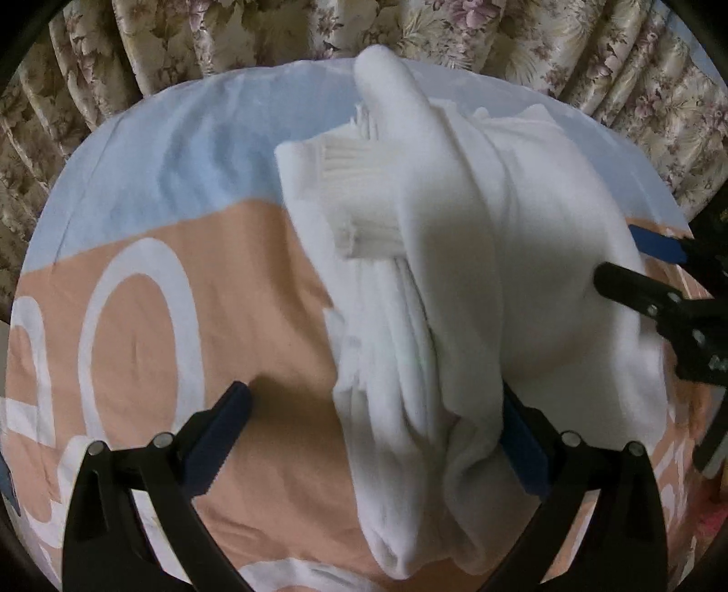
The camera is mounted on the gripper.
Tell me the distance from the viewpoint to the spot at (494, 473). Approximately 9.0 centimetres.
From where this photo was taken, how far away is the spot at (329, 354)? Approximately 12.1 centimetres.
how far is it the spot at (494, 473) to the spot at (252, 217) Approximately 17.1 centimetres.
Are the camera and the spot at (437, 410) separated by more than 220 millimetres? Nope.
